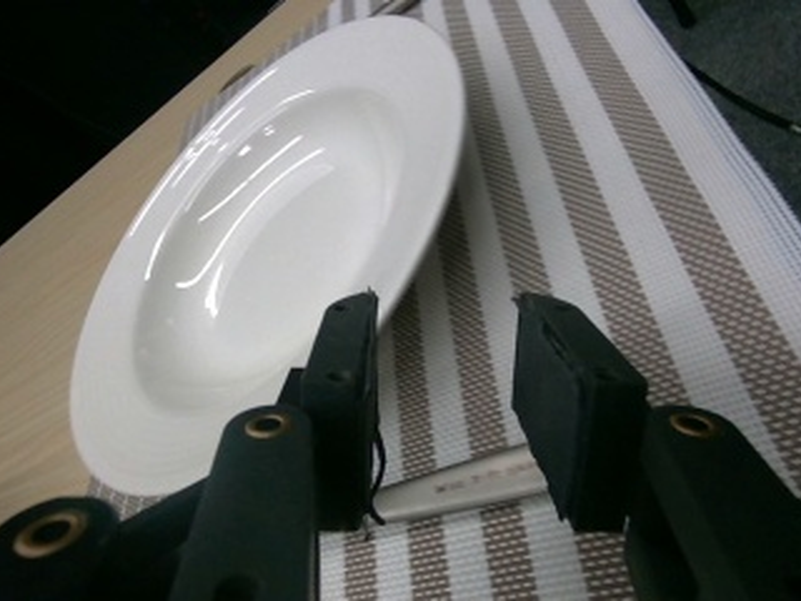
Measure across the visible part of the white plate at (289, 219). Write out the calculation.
Actual span ≈ 20.1 cm
Opposite edges: (75, 442), (454, 64)
Apparent span = sqrt((454 - 75)^2 + (442 - 64)^2) = 535 px
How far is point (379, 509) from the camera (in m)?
0.155
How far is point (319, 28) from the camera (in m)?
0.368
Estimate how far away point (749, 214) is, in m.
0.136
